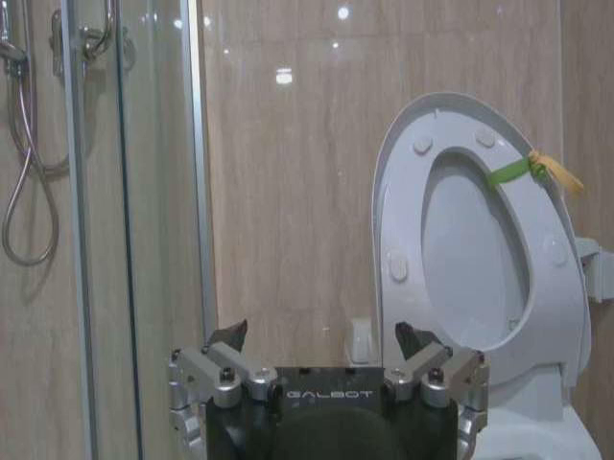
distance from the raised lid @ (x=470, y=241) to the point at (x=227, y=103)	68.6 centimeters
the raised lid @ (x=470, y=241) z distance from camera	64.2 centimeters
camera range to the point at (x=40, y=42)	87.5 centimeters
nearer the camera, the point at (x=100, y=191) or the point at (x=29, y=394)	the point at (x=100, y=191)
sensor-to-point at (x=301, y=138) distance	89.6 centimeters
